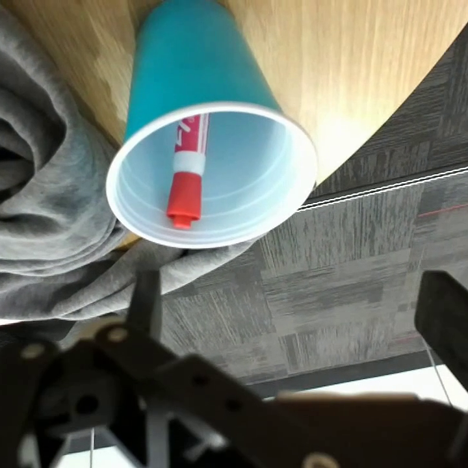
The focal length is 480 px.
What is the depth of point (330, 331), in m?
2.52
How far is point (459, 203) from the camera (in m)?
1.67
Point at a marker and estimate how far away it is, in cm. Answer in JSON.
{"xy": [188, 171], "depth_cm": 24.7}
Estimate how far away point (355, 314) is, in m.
2.36
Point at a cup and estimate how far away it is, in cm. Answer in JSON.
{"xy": [194, 72], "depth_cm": 20.1}
